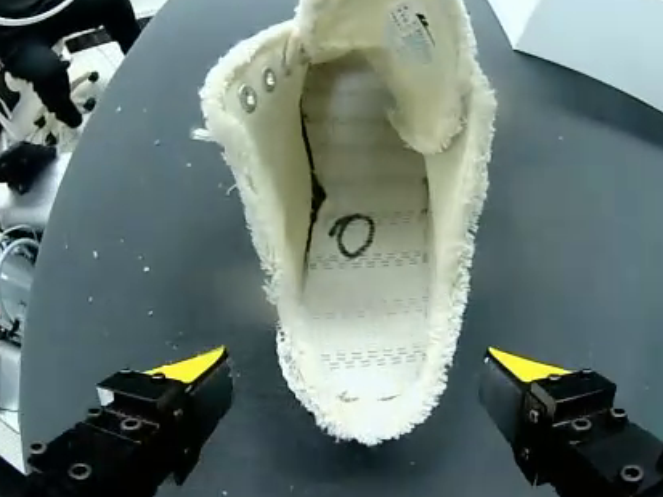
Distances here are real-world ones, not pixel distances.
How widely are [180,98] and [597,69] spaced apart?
418 mm

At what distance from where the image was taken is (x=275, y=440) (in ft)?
0.483

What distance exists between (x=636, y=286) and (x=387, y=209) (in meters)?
0.204

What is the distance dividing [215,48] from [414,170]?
202 mm

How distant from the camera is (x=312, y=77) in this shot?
0.216 metres

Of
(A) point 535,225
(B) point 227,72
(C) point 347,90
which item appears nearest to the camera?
(B) point 227,72

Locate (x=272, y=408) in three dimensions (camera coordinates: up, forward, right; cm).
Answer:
(-7.9, 15.3, -3.0)

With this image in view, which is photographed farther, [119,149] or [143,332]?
[119,149]

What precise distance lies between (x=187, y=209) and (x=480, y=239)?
17.5 centimetres

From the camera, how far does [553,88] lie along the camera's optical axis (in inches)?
9.59

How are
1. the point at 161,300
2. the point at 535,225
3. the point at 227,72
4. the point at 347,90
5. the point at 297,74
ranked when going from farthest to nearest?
the point at 347,90 → the point at 535,225 → the point at 161,300 → the point at 297,74 → the point at 227,72

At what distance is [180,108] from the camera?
0.713ft

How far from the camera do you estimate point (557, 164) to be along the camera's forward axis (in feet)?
0.691

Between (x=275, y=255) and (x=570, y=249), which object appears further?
(x=570, y=249)

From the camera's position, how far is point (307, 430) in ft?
0.491

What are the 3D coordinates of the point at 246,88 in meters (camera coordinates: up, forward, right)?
(0.057, 0.109, -0.031)

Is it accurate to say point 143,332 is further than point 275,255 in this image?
Yes

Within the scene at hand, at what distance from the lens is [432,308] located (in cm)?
12.4

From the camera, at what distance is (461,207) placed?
0.351 feet

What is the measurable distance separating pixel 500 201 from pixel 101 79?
1.763 metres

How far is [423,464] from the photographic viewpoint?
0.468ft

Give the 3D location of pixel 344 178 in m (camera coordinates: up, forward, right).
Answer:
(0.039, 0.187, 0.007)

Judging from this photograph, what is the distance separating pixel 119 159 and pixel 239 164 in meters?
0.158
